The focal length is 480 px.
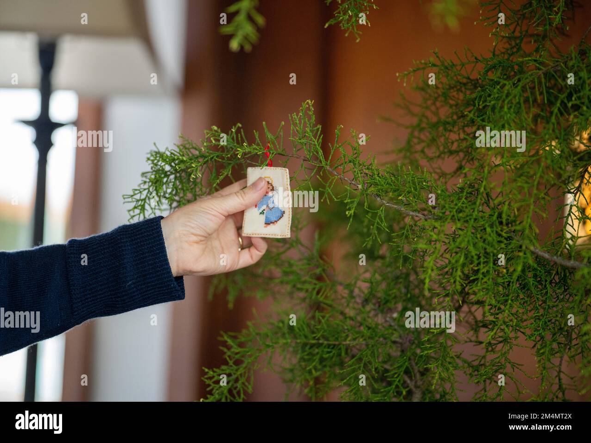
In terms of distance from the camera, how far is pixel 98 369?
1.29 meters

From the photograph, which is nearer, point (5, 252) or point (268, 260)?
point (5, 252)

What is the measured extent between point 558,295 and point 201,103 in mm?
1066

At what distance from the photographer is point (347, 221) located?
0.90 metres

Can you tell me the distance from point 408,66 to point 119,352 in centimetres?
106

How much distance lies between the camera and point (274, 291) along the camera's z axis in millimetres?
860

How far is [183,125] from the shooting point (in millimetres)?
1326

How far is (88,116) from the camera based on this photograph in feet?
4.24

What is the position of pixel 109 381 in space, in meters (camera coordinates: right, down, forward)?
(-0.51, 0.43, 1.29)

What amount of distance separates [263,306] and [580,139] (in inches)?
37.7

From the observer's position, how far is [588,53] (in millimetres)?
450

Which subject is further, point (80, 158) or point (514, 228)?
point (80, 158)

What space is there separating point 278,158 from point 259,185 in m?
0.47

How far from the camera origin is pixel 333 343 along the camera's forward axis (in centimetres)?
63

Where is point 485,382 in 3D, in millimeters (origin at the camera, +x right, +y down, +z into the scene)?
(203, 172, 512)

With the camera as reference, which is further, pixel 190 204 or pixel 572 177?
pixel 190 204

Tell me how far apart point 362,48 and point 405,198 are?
85 centimetres

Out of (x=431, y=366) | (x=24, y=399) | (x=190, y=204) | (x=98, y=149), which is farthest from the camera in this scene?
(x=98, y=149)

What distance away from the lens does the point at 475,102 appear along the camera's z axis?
50 centimetres

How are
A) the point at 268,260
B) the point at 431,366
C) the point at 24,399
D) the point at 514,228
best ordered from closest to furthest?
the point at 514,228 < the point at 431,366 < the point at 268,260 < the point at 24,399

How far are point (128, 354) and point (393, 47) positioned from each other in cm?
107

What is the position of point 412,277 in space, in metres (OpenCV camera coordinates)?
(0.18, 0.09, 0.75)

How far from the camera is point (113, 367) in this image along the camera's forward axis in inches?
51.4
